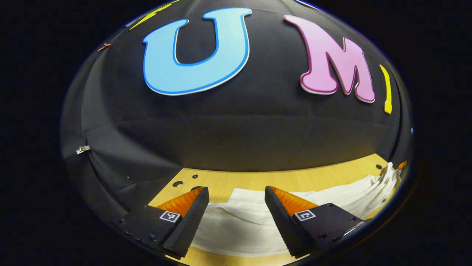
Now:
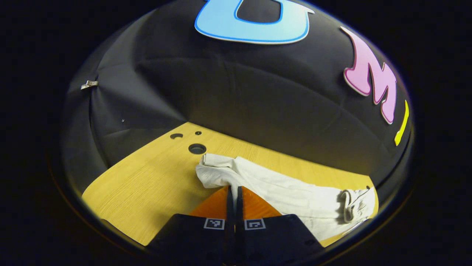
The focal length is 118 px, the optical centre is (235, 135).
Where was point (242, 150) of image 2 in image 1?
[236, 181]
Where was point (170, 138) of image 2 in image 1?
[173, 187]
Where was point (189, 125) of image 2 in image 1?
[185, 170]
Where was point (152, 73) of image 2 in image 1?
[134, 133]
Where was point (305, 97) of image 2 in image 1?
[270, 123]
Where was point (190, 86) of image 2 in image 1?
[171, 140]
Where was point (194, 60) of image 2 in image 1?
[163, 118]
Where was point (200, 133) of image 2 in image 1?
[196, 176]
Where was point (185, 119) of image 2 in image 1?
[180, 166]
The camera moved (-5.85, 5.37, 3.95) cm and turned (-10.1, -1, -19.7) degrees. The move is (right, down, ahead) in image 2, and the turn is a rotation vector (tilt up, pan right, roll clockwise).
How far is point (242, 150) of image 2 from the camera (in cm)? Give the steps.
Same point in image 1: (236, 181)
Lens distortion: too large to triangulate
Depth ≈ 37.4 cm
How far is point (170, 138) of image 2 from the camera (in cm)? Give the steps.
Same point in image 1: (173, 187)
Lens distortion: too large to triangulate
Depth ≈ 34.7 cm
